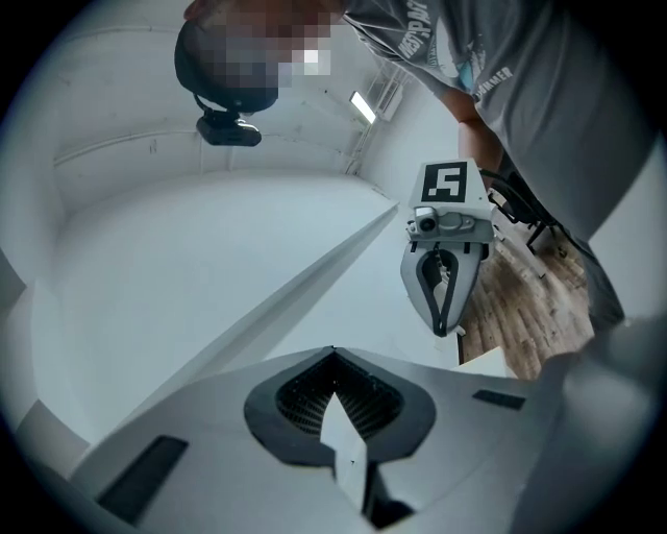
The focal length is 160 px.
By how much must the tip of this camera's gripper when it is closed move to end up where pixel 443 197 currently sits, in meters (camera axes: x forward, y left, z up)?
(0.035, -0.113, 0.131)

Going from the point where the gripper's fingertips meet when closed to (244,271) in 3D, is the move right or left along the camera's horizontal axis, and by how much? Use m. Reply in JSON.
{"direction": "left", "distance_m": 0.394}

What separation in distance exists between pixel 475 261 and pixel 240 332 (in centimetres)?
75.1

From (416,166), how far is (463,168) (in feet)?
10.303

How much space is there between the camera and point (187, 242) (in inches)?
22.87

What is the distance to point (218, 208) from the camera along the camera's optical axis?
809mm

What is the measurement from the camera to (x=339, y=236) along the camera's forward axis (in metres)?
1.120

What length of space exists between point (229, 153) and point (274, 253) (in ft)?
3.772

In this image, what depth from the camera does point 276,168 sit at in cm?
158.5

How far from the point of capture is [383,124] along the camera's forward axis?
2234mm

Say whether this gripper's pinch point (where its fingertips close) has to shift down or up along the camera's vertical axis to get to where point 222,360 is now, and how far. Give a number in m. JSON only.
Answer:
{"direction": "down", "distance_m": 0.309}

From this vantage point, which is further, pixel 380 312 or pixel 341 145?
pixel 341 145

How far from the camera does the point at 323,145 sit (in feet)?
6.130

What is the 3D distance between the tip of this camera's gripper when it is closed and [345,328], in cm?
74.7

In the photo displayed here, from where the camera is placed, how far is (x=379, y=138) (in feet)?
7.871

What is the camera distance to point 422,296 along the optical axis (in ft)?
0.540

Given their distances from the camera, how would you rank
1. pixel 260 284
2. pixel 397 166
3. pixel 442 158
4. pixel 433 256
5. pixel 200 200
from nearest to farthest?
pixel 433 256 < pixel 260 284 < pixel 200 200 < pixel 442 158 < pixel 397 166

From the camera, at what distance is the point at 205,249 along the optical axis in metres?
0.606

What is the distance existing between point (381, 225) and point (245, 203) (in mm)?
1540

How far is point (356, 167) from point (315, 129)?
146.7 centimetres

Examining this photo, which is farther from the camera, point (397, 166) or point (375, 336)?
point (397, 166)

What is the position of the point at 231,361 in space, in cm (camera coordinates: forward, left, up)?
(50.3, 40.0, -36.9)

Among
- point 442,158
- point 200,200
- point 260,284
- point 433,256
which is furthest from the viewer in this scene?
point 442,158

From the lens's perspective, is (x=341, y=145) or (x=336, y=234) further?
(x=341, y=145)

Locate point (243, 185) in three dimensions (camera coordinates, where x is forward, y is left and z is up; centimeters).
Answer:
(108.9, 73.1, 67.1)

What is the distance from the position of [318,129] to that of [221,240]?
1914 millimetres

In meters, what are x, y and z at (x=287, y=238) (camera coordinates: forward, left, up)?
(0.881, 0.269, 0.170)
